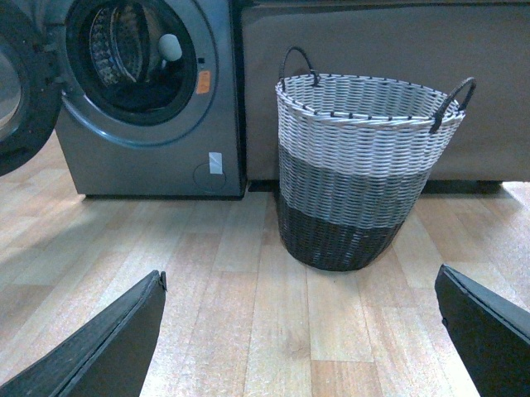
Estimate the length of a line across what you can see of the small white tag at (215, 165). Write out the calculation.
Actual span ≈ 7.4 cm
Edge pixels: (215, 152), (215, 174)
Span in pixels = 174 − 152 = 22 px
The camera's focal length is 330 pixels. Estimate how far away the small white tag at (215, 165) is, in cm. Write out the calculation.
Depth = focal length × actual span / span in pixels = 330 × 7.4 / 22 = 111.0 cm
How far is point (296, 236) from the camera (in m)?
0.88
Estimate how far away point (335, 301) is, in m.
0.79
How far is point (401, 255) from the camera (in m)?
0.92
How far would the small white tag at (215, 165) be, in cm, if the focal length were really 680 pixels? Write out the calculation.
Depth = focal length × actual span / span in pixels = 680 × 7.4 / 22 = 228.7 cm
